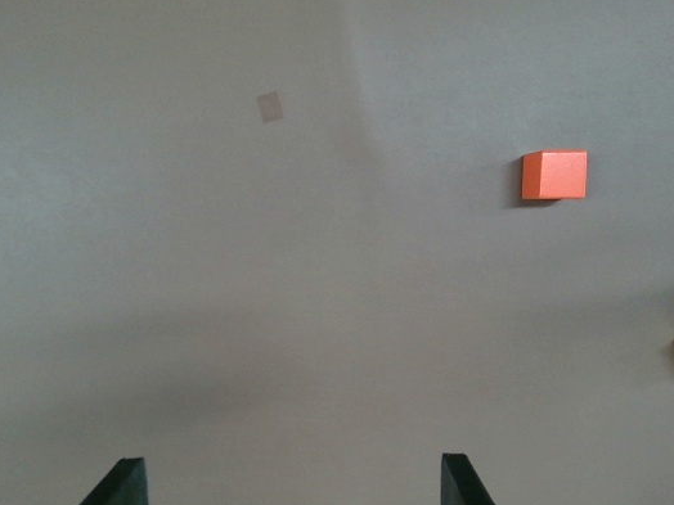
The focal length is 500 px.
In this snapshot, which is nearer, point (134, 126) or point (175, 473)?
point (134, 126)

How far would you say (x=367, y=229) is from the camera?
0.563m

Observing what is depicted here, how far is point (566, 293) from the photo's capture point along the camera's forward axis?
581 millimetres

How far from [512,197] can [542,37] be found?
6.73 inches

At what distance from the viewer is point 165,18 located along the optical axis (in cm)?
52.9

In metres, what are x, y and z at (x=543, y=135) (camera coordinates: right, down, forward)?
(0.228, -0.129, 0.559)

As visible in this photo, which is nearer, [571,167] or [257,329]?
[571,167]

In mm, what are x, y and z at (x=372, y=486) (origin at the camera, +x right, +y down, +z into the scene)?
(44, 288, 598)

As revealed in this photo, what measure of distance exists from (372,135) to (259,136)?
0.123 m

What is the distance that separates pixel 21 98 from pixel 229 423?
0.429 meters

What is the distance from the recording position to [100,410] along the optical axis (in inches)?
22.67

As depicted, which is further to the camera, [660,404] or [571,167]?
[660,404]

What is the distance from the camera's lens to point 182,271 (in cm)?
56.1

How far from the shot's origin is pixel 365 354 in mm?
579

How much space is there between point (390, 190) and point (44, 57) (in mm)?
396

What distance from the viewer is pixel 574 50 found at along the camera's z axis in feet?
1.801

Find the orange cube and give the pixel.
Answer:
(556,176)

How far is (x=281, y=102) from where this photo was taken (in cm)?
54.3
